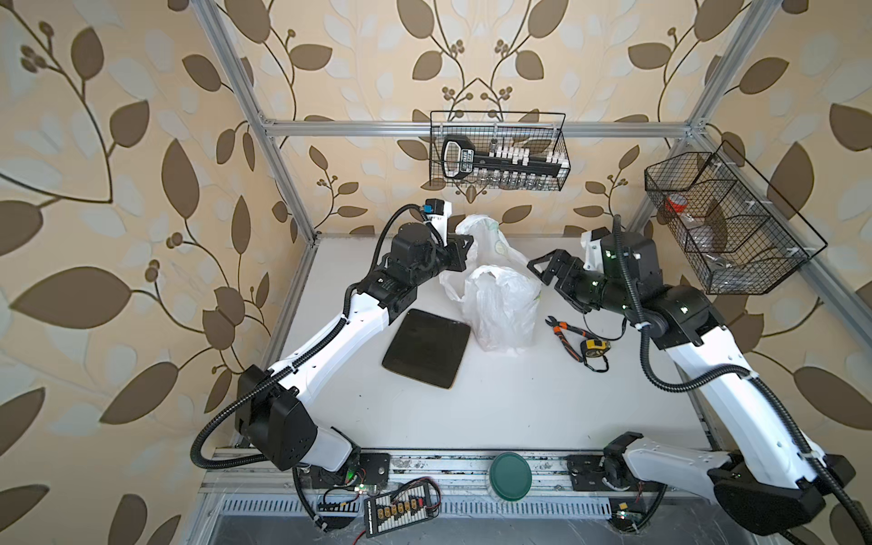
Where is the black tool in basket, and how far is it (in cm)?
(459, 160), 86.3 cm
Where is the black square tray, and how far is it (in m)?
(430, 348), 0.932 m
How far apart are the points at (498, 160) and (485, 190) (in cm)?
27.5
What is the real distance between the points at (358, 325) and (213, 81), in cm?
74.1
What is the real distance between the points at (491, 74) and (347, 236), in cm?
72.9
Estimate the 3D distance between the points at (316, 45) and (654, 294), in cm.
90.4
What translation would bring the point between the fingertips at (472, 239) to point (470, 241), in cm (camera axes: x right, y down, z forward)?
-0.5, 0.6, -1.1
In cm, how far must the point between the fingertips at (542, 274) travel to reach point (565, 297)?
8.4
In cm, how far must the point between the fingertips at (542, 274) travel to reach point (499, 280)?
8.7
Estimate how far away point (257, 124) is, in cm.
91.6
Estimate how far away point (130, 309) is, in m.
0.575
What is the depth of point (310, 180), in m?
1.092
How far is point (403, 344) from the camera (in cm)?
94.0
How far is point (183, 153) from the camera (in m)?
0.696
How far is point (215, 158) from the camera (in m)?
0.790
